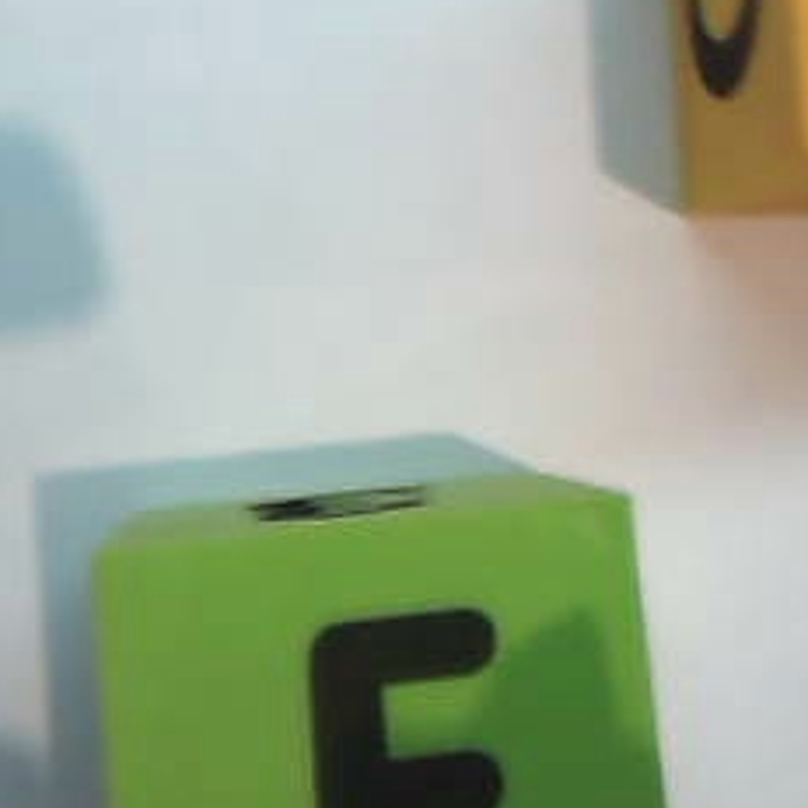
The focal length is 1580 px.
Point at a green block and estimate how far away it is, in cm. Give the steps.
Location: (376, 697)
Edge pixels: (110, 782), (654, 739)
Size in the image = √((654 - 110)² + (782 - 739)²) = 546 px
Physical size ≈ 4.8 cm
Distance = focal length × physical size / size in the image = 1580 × 4.8 / 546 = 13.9 cm
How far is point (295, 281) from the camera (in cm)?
19.5
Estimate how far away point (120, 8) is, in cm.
19.7
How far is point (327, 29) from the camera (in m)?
0.200
